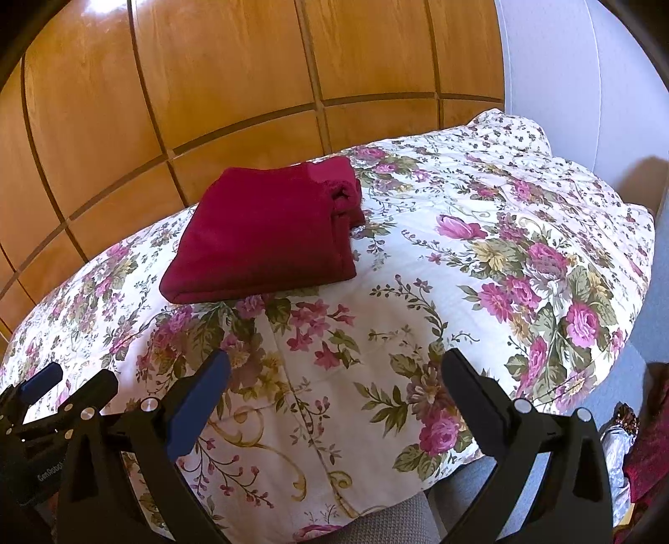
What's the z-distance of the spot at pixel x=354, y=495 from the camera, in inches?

The spot at pixel x=354, y=495 sits about 5.2 in away.

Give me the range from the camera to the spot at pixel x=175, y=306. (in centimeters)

Around 25.8 cm.

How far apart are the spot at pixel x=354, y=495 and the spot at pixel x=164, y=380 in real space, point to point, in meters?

My estimate is 0.190 m.

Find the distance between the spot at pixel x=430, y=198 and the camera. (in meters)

About 0.361 m from the camera.

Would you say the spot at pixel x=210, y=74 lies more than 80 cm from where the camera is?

No.

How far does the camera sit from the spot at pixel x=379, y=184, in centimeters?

The spot at pixel x=379, y=184 sits about 41.7 cm away.

